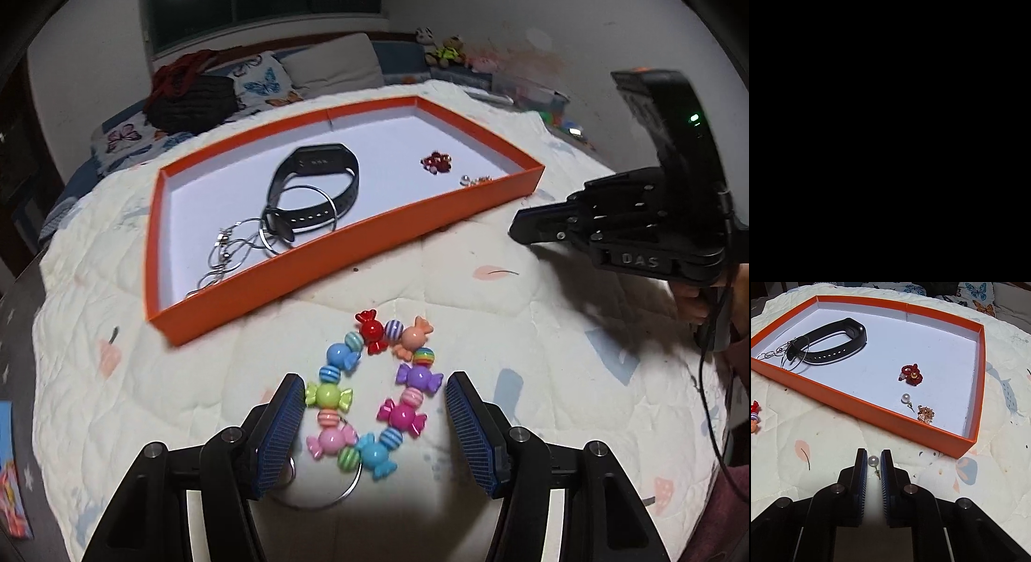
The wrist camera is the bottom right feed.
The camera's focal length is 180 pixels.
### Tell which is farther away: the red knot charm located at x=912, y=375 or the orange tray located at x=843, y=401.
red knot charm

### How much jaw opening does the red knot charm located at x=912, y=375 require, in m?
0.022

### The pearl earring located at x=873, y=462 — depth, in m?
0.124

